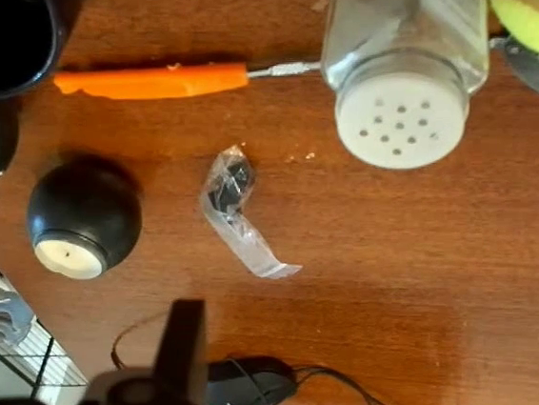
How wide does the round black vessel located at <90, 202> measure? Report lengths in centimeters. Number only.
6.5

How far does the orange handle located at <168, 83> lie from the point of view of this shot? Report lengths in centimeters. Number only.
34.3

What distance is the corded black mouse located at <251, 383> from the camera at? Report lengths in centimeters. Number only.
61.0

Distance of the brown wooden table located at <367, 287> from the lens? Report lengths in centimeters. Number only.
49.6

